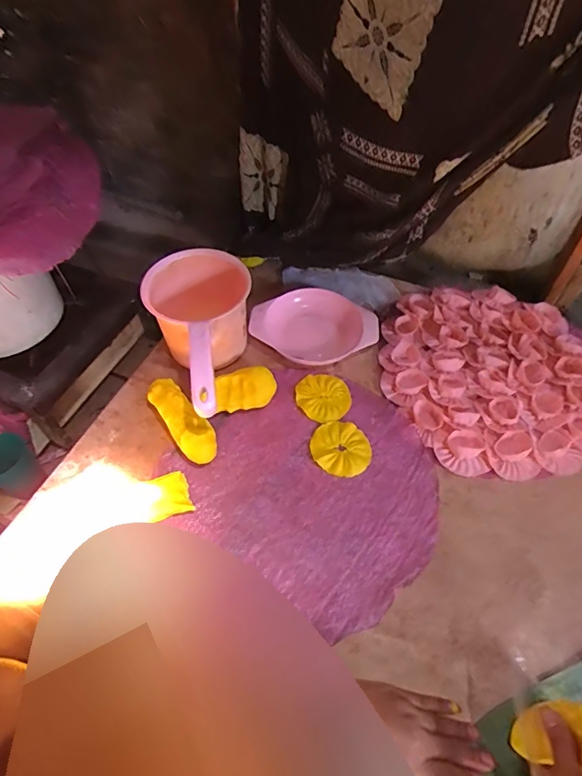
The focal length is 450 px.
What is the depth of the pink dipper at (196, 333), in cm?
61.2
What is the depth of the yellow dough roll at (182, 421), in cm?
60.1
